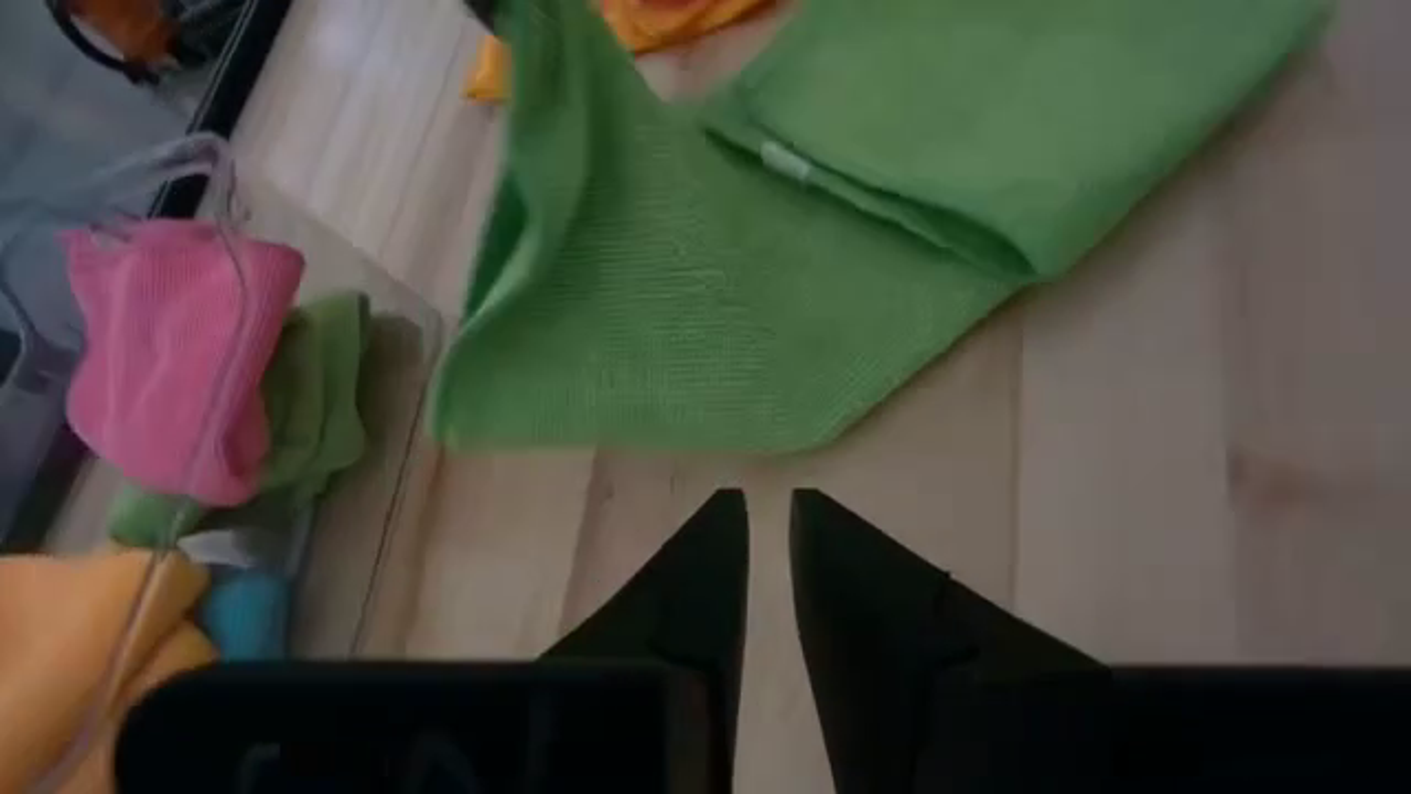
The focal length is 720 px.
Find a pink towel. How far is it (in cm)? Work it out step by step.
Pixel: (155, 279)
Edge pixels: (138, 481), (188, 221)
Size in pixels = sqrt((188 - 138)**2 + (481 - 221)**2) = 265 px
Real size ~ 10.0 cm
Depth = focal length * real size / size in pixels = 720 * 10.0 / 265 = 27.2 cm
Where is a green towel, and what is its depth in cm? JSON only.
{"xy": [752, 245], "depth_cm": 24.7}
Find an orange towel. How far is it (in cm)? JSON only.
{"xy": [67, 596], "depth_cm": 24.2}
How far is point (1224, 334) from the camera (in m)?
0.185
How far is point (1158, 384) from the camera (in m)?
0.188
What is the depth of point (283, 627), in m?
0.283
